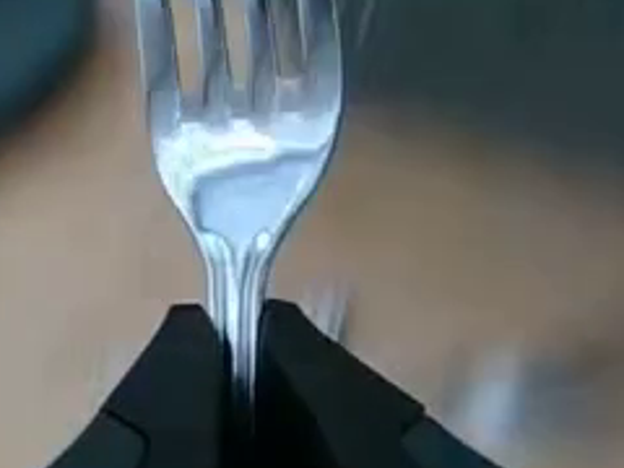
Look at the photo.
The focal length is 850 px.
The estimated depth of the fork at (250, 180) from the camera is 11.0 centimetres.
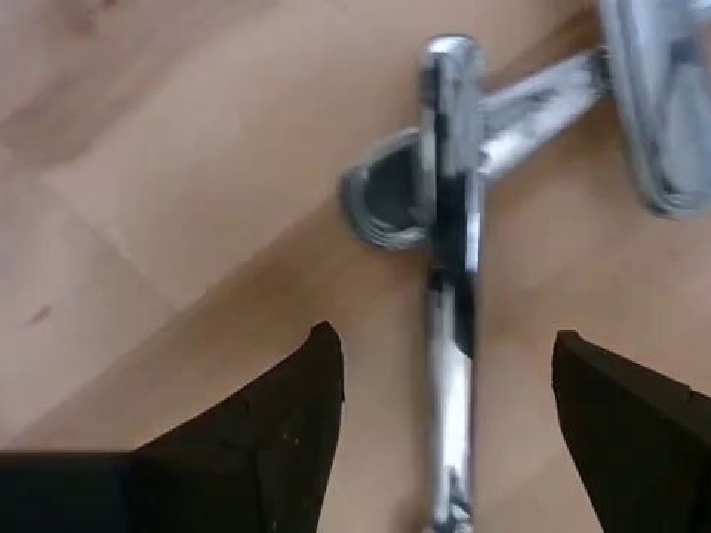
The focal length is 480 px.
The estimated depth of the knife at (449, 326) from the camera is 9.8 centimetres.
